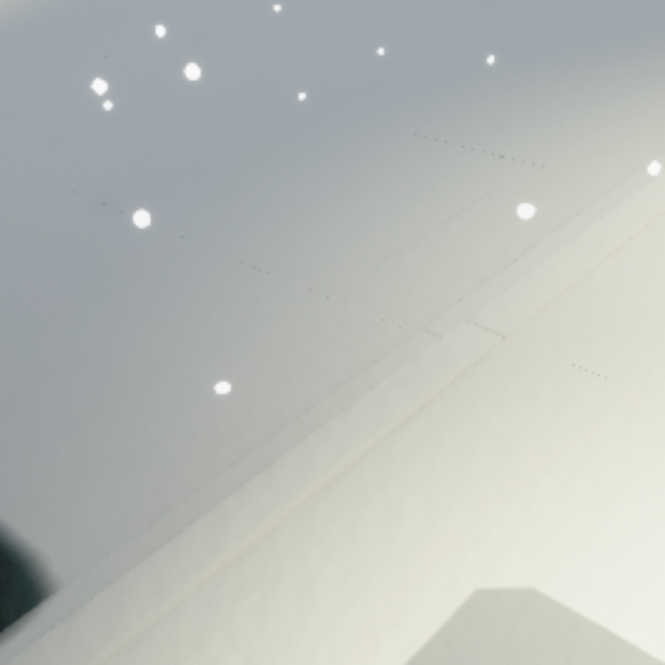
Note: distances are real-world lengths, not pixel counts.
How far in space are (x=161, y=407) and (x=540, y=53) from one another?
26.0ft

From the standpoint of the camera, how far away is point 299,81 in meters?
11.1

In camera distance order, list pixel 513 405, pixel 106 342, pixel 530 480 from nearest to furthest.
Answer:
1. pixel 530 480
2. pixel 513 405
3. pixel 106 342

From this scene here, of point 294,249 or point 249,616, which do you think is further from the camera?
point 294,249

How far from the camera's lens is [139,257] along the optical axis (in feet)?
24.5

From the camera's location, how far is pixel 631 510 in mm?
3910

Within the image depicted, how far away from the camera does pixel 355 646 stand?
3.45 metres

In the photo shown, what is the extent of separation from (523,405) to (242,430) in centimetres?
182

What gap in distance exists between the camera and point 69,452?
5280 mm

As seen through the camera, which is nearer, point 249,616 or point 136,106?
point 249,616

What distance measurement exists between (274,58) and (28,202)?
15.4ft

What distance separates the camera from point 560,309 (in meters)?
5.54

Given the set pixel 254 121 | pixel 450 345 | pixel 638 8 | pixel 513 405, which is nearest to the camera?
pixel 513 405

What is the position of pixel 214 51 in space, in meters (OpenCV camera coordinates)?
(-1.63, -3.91, 12.62)

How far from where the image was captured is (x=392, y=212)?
25.2 feet

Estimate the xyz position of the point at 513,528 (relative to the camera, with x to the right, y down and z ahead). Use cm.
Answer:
(92, 100, 391)

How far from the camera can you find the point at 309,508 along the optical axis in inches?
166

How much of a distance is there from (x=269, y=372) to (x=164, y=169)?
4.07 metres

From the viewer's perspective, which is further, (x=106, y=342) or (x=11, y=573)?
(x=106, y=342)

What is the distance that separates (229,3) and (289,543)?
41.8 ft

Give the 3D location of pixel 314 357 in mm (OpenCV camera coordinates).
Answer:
(-107, 217, 5866)

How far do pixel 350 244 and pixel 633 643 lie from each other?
15.2 feet

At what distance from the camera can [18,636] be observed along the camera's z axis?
157 inches
